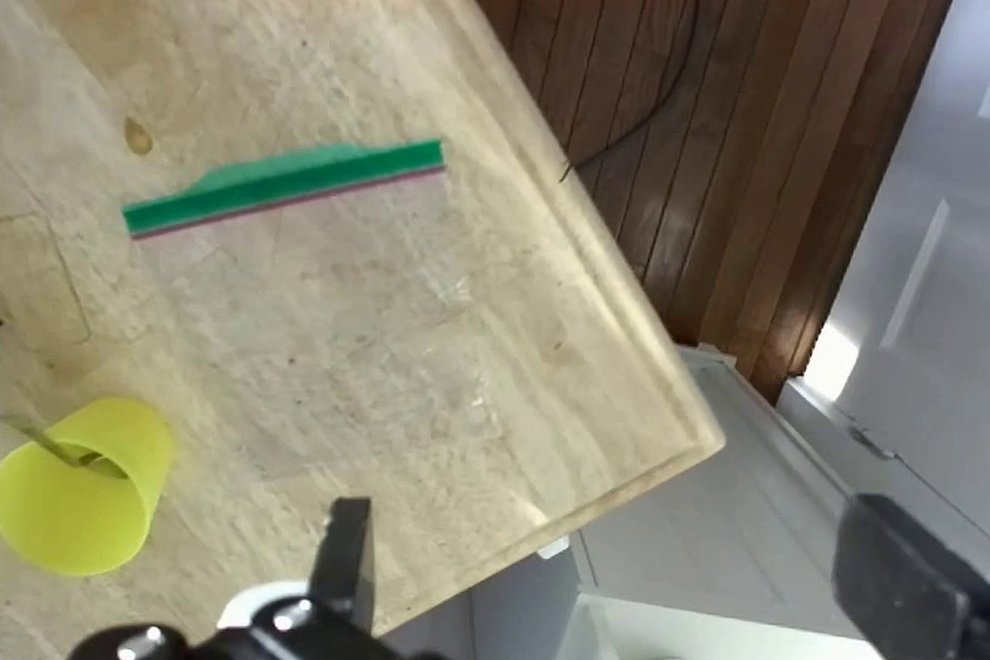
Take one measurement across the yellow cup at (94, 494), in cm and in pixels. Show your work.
Real span: about 7.6 cm
Endpoints: (50, 427), (134, 555)
Span in pixels = sqrt((134 - 50)^2 + (555 - 427)^2) = 153 px
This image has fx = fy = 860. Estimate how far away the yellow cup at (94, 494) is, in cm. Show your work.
Depth = focal length * real span / span in pixels = 860 * 7.6 / 153 = 42.7 cm
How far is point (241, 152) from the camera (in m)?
0.432
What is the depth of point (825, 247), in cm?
139.3
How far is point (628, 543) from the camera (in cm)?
74.7
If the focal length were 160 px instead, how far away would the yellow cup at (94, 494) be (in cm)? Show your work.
Depth = focal length * real span / span in pixels = 160 * 7.6 / 153 = 7.9 cm
